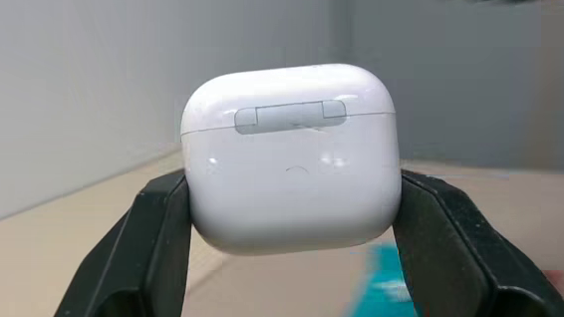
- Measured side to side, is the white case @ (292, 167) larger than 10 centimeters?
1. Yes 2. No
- 2
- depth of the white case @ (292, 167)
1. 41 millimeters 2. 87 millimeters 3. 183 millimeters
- 2
